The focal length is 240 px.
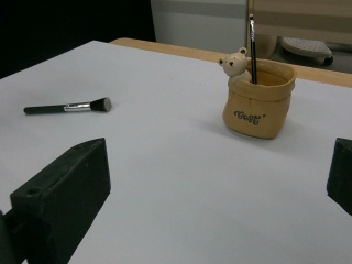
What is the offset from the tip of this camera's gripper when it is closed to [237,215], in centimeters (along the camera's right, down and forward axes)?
(3.9, 7.2, 10.8)

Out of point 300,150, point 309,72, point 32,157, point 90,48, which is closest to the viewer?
point 300,150

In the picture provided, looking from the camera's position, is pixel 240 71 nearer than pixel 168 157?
Yes

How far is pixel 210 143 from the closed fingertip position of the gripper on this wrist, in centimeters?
19.2

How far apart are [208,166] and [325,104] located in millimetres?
206

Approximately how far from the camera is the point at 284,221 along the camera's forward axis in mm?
208

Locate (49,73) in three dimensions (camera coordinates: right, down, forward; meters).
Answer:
(-0.279, -0.130, 0.552)

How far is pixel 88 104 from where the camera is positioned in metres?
0.396

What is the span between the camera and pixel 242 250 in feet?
0.640

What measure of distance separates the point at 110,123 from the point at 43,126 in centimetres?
10.7

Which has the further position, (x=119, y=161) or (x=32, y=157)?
(x=32, y=157)

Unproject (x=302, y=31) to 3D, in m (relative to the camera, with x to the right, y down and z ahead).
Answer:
(0.717, -0.569, 1.285)

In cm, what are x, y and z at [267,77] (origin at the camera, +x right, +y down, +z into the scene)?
(12.1, -7.2, 30.4)

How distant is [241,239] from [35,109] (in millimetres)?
377

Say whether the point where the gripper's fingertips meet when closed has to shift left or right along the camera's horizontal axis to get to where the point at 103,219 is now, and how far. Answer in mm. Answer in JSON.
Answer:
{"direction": "left", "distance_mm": 88}

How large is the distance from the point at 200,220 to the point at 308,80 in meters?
0.312

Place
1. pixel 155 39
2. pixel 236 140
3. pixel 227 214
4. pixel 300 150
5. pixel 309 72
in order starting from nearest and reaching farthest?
pixel 227 214 → pixel 300 150 → pixel 236 140 → pixel 309 72 → pixel 155 39

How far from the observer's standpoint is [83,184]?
0.075m

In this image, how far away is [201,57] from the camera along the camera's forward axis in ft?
1.860

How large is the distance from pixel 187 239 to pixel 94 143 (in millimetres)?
161

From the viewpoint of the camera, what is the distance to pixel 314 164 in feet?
0.824

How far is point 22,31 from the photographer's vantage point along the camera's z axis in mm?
1197

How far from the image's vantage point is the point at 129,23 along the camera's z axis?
159.9cm

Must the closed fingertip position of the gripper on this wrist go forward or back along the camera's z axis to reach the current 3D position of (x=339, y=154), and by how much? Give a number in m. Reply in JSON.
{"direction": "back", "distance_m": 0.030}

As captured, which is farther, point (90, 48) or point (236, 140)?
point (90, 48)

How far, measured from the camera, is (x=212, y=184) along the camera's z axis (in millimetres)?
253

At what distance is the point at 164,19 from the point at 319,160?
1.717 metres
